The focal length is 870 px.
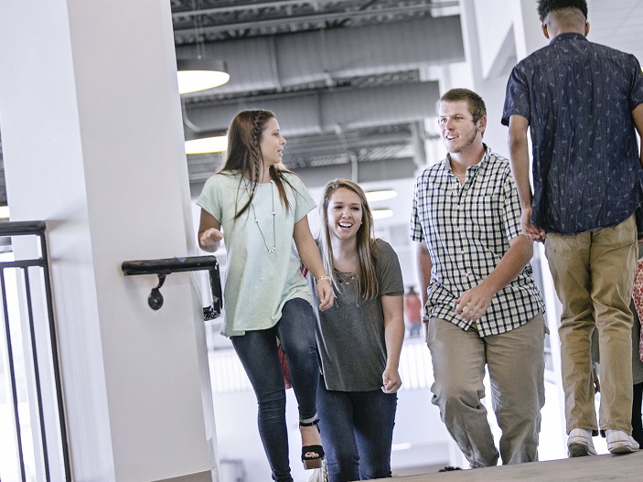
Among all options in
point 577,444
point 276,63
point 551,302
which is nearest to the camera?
point 577,444

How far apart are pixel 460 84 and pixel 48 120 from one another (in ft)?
27.8

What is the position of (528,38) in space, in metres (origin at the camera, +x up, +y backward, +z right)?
(1.42, -6.09, 1.45)

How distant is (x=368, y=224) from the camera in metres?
3.74

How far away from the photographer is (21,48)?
326 centimetres

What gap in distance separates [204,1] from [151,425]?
7128mm

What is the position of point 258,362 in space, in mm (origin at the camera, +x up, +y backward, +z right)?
(-461, -3292, -239)

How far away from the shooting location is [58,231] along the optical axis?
3192 mm

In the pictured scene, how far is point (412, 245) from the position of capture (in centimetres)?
2315

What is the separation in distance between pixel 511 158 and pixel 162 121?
1307mm

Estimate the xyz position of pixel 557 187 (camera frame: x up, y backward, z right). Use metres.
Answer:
(0.18, -3.02, 0.82)

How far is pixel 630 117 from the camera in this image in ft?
10.1

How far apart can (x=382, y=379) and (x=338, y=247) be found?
0.59 m

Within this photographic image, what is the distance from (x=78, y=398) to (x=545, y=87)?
6.61 feet

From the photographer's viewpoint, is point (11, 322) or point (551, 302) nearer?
point (11, 322)

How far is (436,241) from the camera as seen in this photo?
3.41 m

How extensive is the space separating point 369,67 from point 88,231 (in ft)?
25.3

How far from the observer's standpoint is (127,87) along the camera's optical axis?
324cm

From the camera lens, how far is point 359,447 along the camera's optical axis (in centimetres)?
374

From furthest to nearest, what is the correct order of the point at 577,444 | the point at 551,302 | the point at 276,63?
1. the point at 276,63
2. the point at 551,302
3. the point at 577,444

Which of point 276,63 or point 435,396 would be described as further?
point 276,63

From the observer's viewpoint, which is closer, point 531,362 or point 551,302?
point 531,362

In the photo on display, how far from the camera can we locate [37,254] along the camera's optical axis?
330cm
